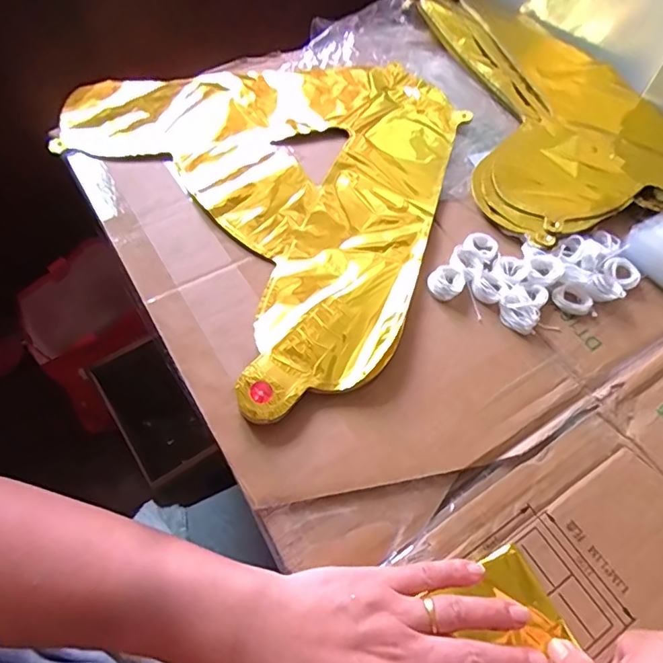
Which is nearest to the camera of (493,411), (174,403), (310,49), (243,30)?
(493,411)

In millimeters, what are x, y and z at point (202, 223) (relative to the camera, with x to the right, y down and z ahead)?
(-112, -93, 439)

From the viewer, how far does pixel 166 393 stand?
50.38 inches

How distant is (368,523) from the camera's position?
32.4 centimetres

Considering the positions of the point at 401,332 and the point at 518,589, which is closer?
the point at 518,589

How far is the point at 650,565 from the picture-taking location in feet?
1.039

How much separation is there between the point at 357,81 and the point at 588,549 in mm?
497

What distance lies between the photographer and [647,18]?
0.597m

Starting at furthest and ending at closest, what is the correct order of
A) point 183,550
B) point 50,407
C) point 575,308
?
point 50,407, point 575,308, point 183,550

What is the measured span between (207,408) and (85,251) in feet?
2.151

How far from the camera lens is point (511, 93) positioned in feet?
1.860

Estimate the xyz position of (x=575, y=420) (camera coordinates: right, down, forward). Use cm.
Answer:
(17.5, 6.4, 36.5)

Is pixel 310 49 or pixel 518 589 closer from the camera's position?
pixel 518 589

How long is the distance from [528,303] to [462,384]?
0.087m

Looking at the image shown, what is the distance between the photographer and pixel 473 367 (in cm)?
38.1

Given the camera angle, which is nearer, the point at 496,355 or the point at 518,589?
the point at 518,589

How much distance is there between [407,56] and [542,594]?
1.888ft

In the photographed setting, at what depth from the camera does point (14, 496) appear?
28.2cm

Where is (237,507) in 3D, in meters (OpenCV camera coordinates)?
(-0.099, 0.186, 0.538)

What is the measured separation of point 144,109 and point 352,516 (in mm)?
449

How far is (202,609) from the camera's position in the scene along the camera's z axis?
26.2 cm

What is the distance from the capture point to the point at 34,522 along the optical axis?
270 mm

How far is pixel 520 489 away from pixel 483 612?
3.43 inches
